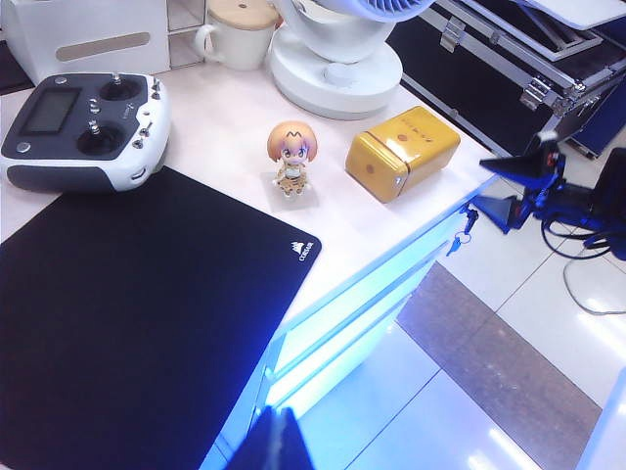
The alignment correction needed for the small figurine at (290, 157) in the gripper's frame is 0.03 metres to the left and 0.08 metres down.
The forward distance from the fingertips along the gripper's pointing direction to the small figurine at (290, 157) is 0.40 metres.
